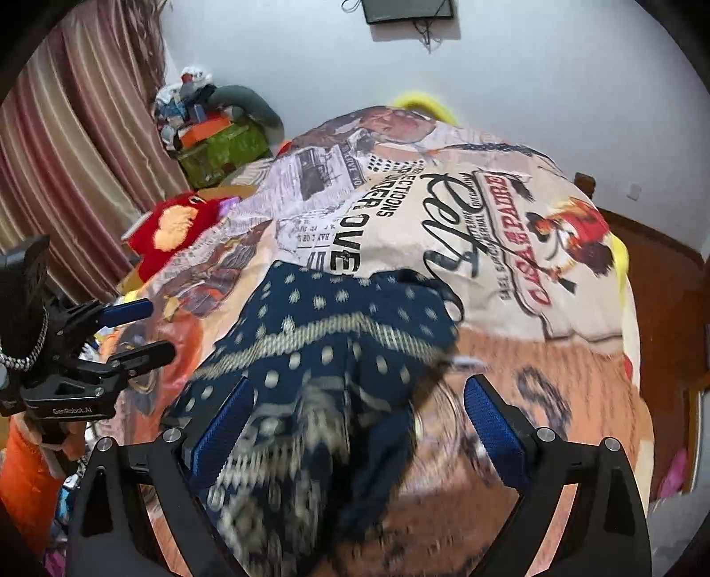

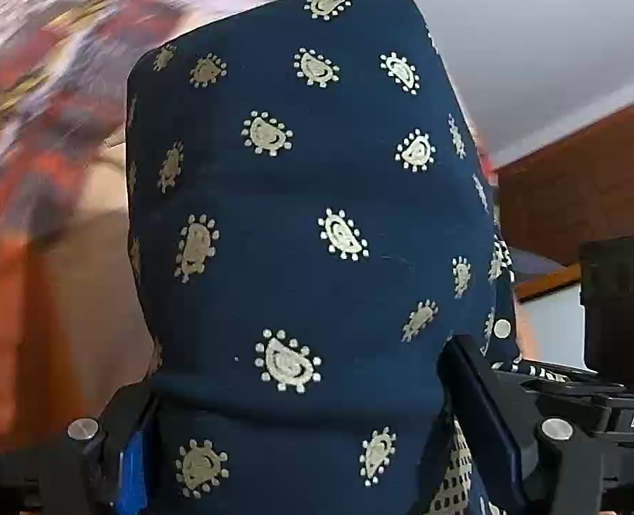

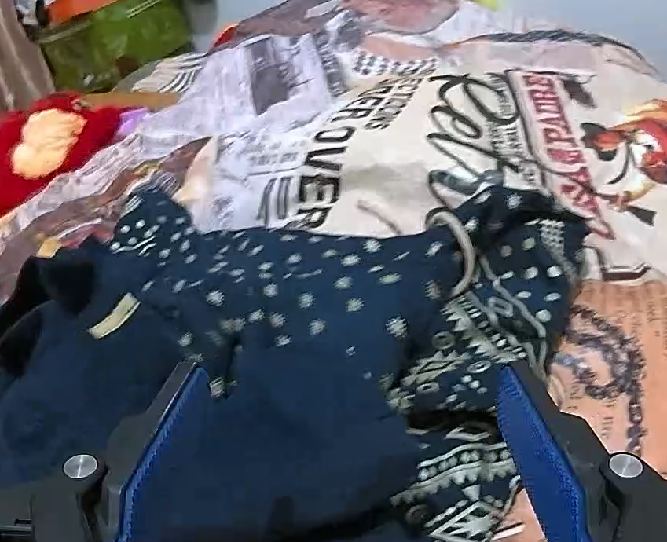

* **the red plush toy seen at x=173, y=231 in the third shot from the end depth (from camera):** 567 mm
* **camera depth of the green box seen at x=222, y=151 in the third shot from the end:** 1267 mm
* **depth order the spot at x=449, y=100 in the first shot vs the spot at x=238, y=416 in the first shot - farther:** The spot at x=449, y=100 in the first shot
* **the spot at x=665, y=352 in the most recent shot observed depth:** 241 mm
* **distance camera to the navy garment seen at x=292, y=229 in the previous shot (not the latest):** 91 mm
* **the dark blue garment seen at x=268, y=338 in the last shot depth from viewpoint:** 304 mm
